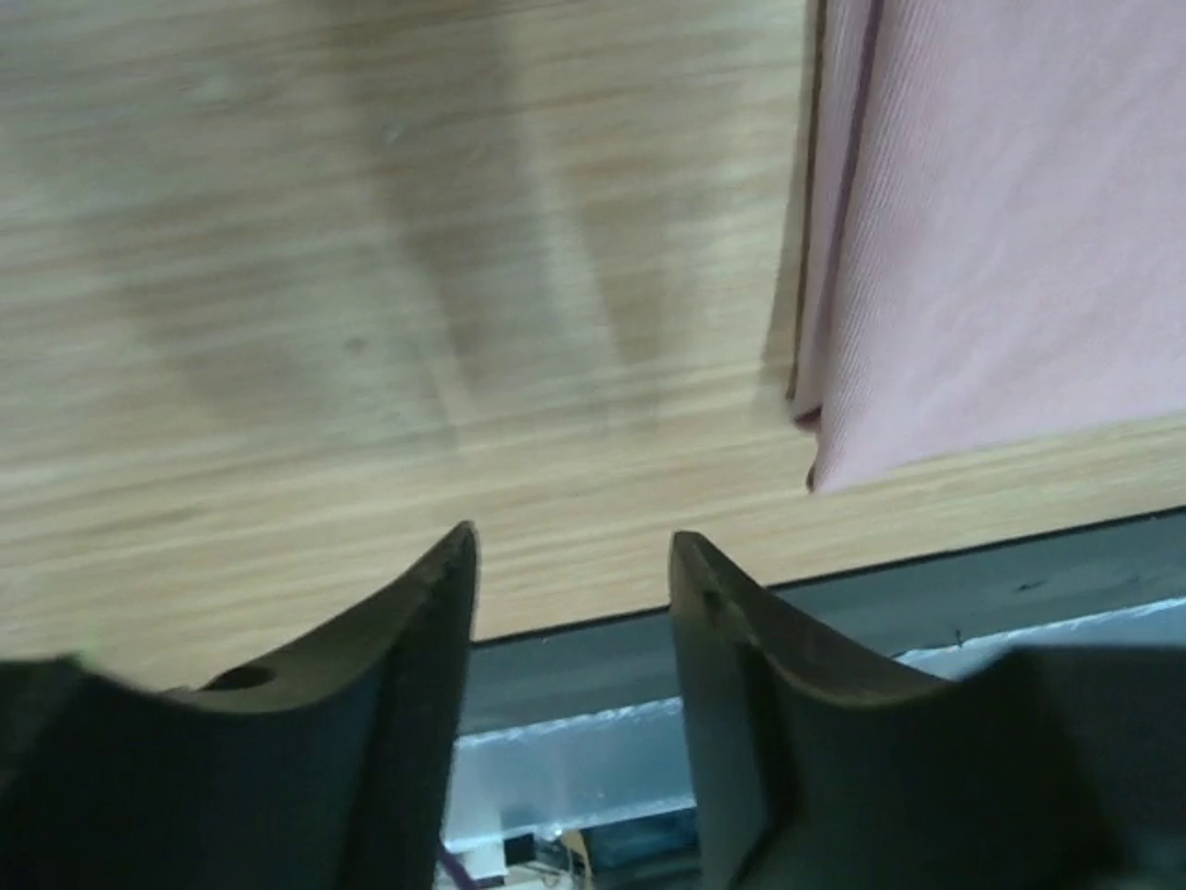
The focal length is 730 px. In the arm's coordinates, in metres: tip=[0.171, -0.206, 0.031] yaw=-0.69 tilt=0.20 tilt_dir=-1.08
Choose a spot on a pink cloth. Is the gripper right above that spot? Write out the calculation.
Pink cloth: pixel (994, 301)
Where the gripper would land: (559, 443)
Offset right in the picture ≈ 0.090 m
Offset up in the picture ≈ 0.031 m
Picture right, in the arm's axes = (cos(yaw), sin(yaw)) = (cos(-0.69), sin(-0.69)) = (0.771, -0.637)
Picture up, in the arm's axes = (-sin(yaw), cos(yaw)) = (0.637, 0.771)
Move = offset right × picture right + offset up × picture up = 0.090 × (0.771, -0.637) + 0.031 × (0.637, 0.771) = (0.089, -0.033) m
Goal = tip + move = (0.171, -0.206) + (0.089, -0.033) = (0.260, -0.239) m
Length of the move = √(0.089² + (-0.033)²) = 0.095 m
Lined up (within 0.02 m)? 0.095 ≥ 0.02, so no
